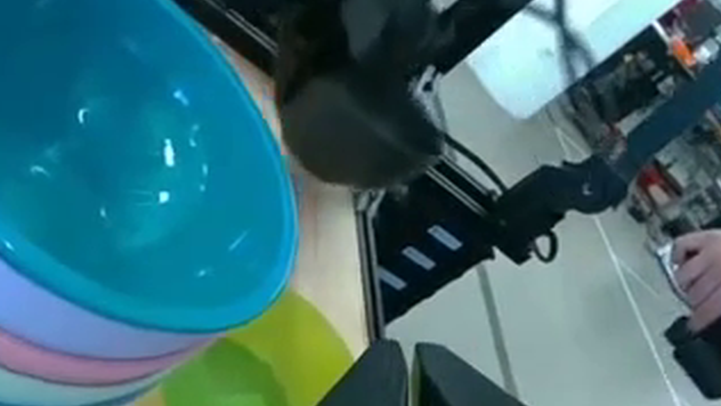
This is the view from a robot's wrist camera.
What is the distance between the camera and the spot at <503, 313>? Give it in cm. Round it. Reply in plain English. The spot at <503, 313> sits 284 cm from the camera.
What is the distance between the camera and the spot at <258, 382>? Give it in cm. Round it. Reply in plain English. The spot at <258, 382> sits 43 cm from the camera.
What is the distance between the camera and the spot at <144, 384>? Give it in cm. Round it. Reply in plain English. The spot at <144, 384> sits 23 cm from the camera.
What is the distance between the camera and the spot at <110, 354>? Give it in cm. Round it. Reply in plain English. The spot at <110, 354> sits 20 cm from the camera.
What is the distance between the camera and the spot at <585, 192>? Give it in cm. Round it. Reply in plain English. The spot at <585, 192> sits 80 cm from the camera.
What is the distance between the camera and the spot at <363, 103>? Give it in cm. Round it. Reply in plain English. The spot at <363, 103> sits 45 cm from the camera.
